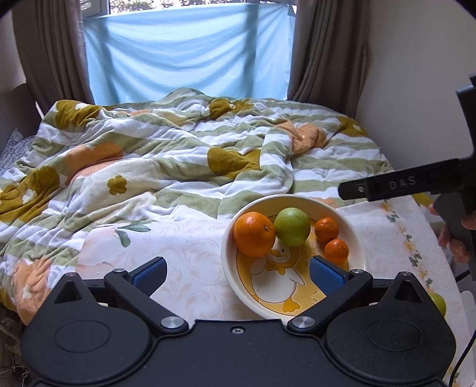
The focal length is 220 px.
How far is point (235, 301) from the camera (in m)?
0.256
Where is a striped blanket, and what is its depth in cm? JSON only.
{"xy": [187, 155], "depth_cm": 68.1}
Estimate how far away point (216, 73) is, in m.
1.195
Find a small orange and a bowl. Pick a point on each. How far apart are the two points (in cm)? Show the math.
Small orange: pixel (253, 231), depth ≈ 26.6 cm
Bowl: pixel (275, 285), depth ≈ 26.6 cm
Gap across the image ≈ 7.5 cm
Depth gap = 26.6 - 26.6 = 0.0 cm
Total distance = sqrt(gap across the image^2 + depth gap^2) = sqrt(7.5^2 + 0.0^2) = 7.5 cm
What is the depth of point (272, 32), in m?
1.022
